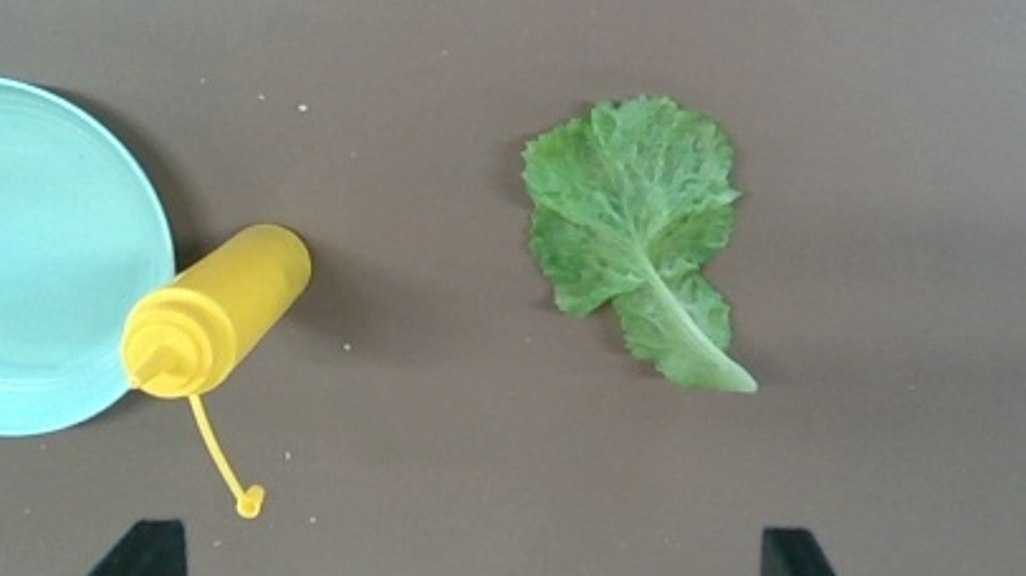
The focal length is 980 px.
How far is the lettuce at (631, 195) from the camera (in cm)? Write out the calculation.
True size: about 14.0 cm
Endpoints: (623, 101), (647, 360)
Size in the image = sqrt((647 - 623)^2 + (360 - 101)^2) = 260 px
Depth = focal length * true size / size in the image = 980 * 14.0 / 260 = 52.8 cm
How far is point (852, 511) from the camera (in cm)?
56.5
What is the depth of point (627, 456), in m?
0.561
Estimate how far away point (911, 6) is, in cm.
51.1
